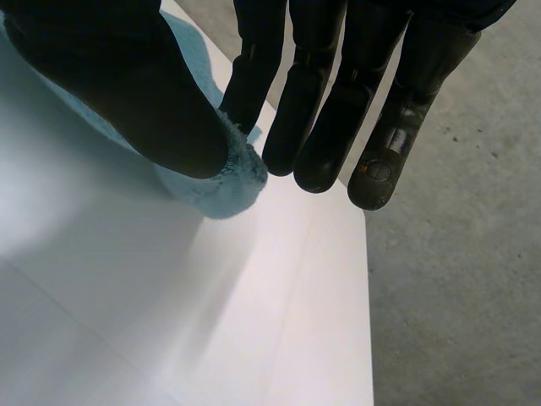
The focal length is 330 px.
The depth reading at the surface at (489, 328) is 76 cm.
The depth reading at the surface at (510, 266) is 68 cm.
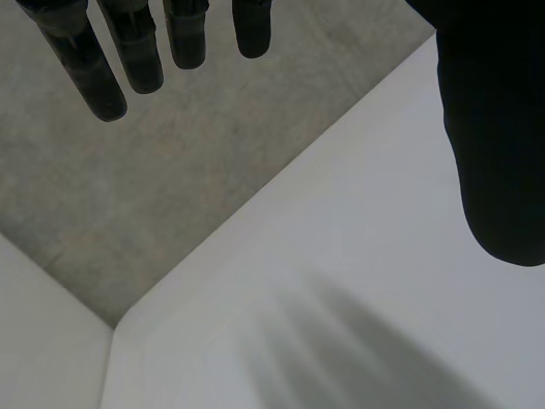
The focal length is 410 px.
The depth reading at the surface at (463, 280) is 26 cm.
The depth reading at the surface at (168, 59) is 61 cm.
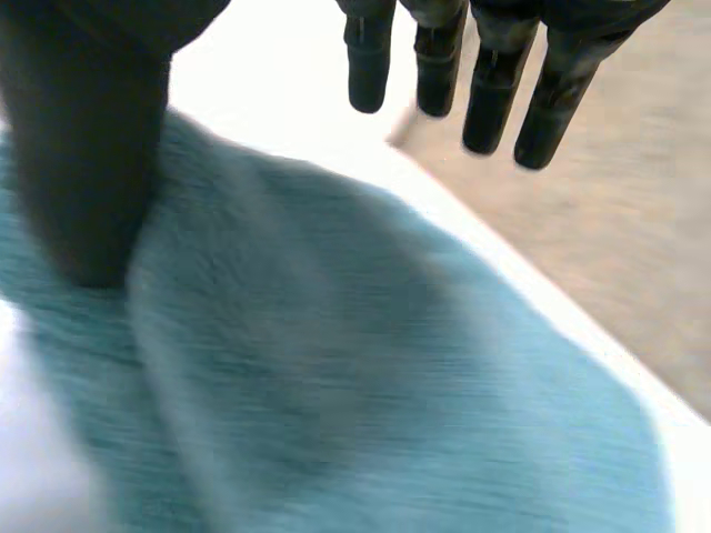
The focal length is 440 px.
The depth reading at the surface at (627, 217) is 58 cm.
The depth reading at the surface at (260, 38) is 63 cm.
